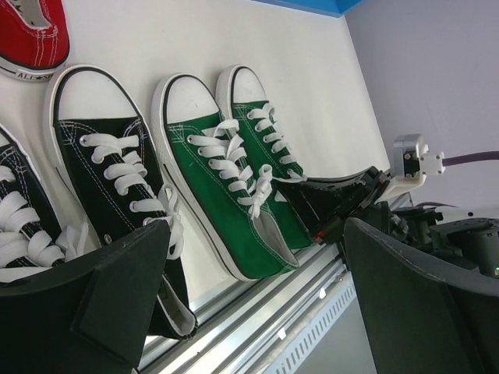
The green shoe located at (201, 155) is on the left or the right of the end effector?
left
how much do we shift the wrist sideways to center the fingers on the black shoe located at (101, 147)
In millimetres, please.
123 millimeters to the left
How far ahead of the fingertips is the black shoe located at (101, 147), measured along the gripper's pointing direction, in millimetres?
98 millimeters
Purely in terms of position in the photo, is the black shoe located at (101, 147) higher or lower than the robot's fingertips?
higher
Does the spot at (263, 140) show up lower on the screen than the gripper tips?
no
